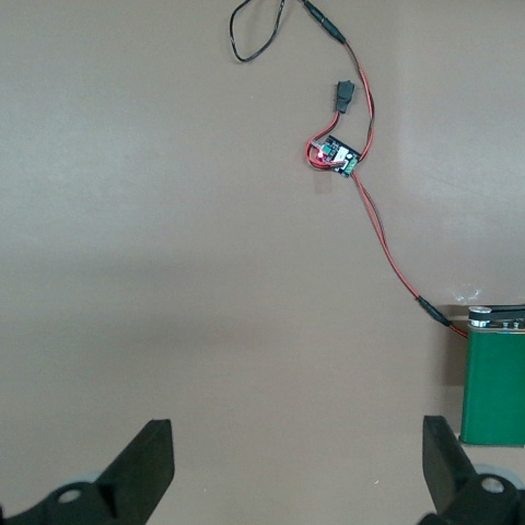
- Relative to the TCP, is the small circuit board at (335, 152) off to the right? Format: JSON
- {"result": true}
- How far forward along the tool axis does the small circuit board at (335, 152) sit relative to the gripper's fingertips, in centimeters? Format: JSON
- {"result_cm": 39.4}
